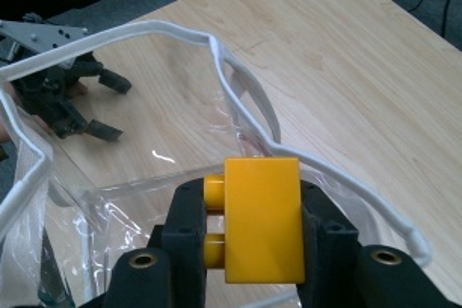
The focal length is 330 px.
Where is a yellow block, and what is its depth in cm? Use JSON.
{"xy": [263, 219], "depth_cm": 9.0}
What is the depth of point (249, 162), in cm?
9.4
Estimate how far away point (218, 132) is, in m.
0.426
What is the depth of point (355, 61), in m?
0.465
